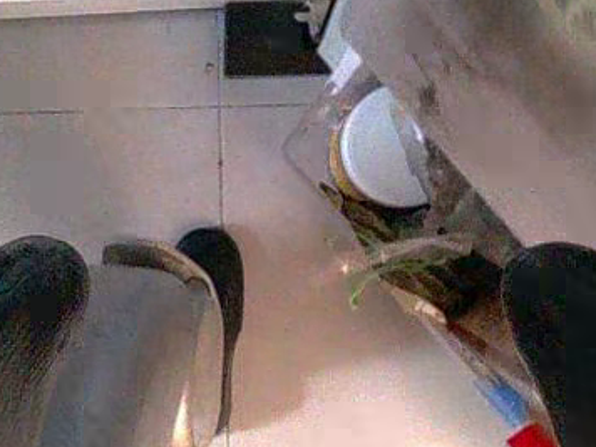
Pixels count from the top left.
Please identify which of the point at x=101, y=193 and the point at x=568, y=290 is nearest the camera.
The point at x=568, y=290 sits closer.
Checking: how far is the point at x=225, y=129 from my camera right now? Answer in inches.
About 24.6 inches from the camera.
How far does the camera sit from the point at x=382, y=364? Answer in inches.
Depth: 25.8 inches.
Say the depth of the point at x=42, y=302. Answer in inches.
Maybe 3.3 inches.
nearer the camera? the point at x=32, y=300 or the point at x=251, y=444
Looks like the point at x=32, y=300.
What's the spatial distance between the point at x=32, y=300 and the point at x=225, y=129? Answer in inches.
approx 21.7 inches
